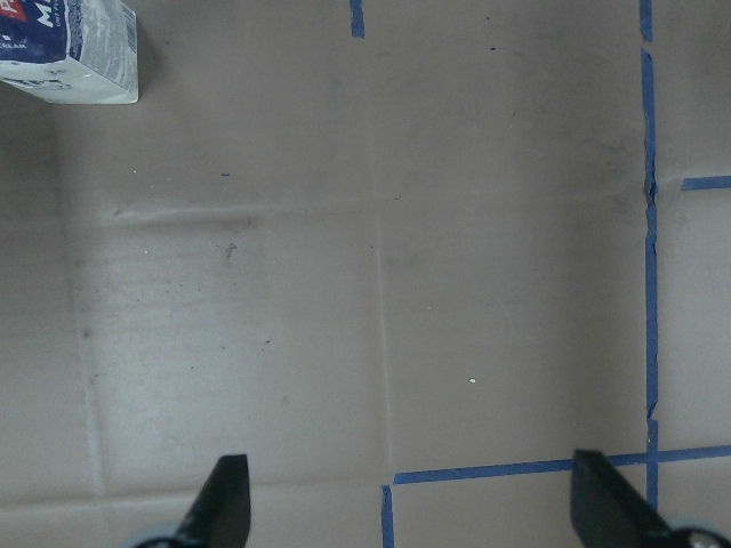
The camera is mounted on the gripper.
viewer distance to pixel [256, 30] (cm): 42.5
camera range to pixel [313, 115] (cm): 43.3
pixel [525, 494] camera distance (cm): 47.0
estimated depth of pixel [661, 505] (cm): 47.8
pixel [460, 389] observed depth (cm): 45.9
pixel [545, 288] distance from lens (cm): 45.4
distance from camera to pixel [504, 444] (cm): 46.5
